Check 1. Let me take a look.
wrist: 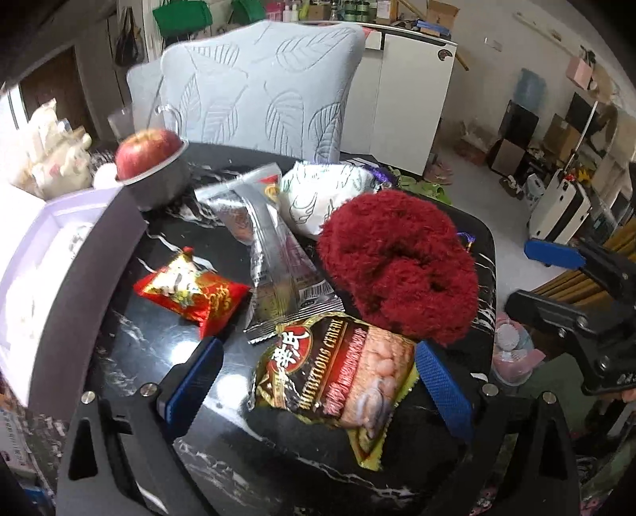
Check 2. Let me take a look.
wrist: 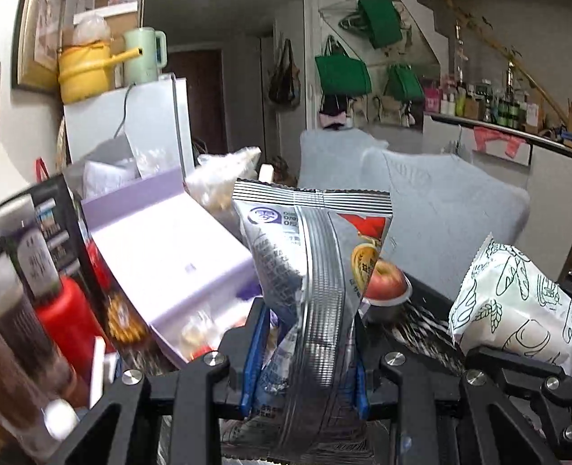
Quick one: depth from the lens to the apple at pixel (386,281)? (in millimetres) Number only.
372

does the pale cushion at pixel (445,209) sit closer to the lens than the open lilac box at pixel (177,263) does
nope

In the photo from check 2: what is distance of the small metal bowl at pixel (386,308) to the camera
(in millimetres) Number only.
374

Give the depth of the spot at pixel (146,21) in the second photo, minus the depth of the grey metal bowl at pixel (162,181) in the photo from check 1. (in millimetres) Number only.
1578

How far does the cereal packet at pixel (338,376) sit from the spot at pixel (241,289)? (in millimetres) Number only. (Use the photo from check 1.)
93

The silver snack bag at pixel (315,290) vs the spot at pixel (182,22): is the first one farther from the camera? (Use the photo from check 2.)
nope

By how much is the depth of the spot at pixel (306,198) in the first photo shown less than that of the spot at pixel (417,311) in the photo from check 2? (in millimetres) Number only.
238

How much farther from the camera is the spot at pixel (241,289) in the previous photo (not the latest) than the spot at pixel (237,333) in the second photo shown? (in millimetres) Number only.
71

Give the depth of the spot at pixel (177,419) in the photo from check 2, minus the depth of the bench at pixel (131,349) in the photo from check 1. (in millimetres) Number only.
-87

